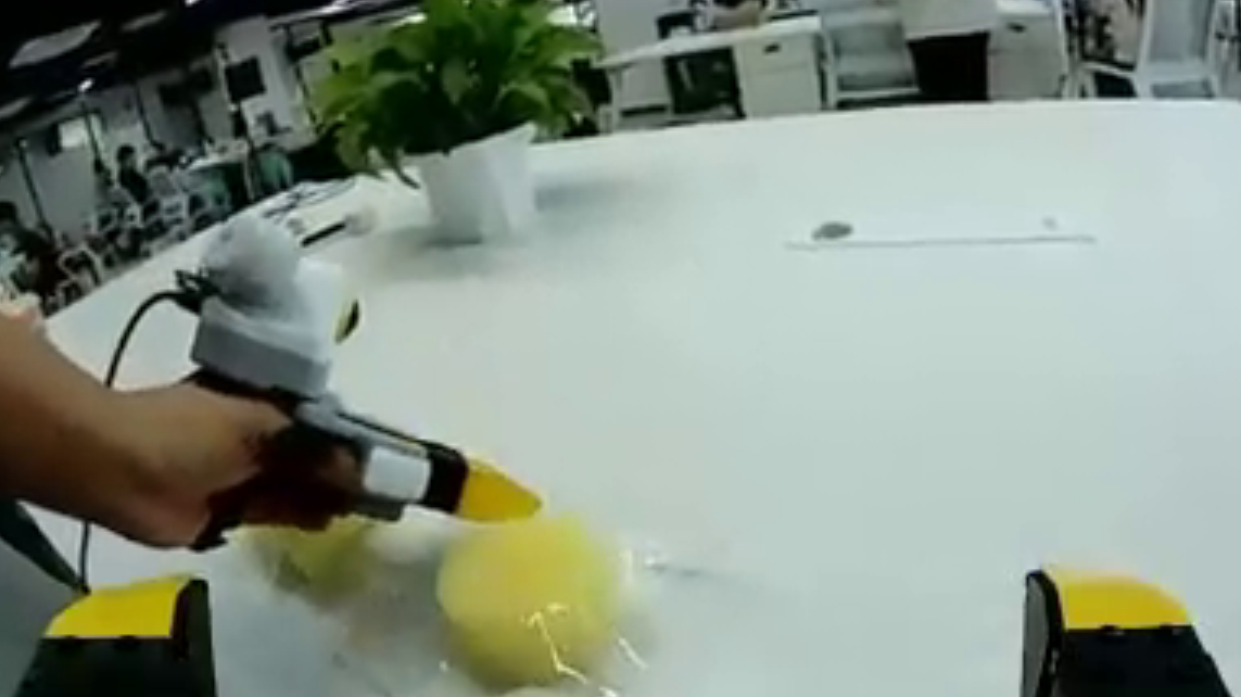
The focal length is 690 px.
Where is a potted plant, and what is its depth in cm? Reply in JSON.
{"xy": [451, 92], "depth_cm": 73.6}
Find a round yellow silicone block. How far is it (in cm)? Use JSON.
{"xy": [529, 591], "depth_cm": 26.2}
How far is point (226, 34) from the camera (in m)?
5.243
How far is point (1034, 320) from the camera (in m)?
0.411
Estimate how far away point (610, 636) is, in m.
0.272
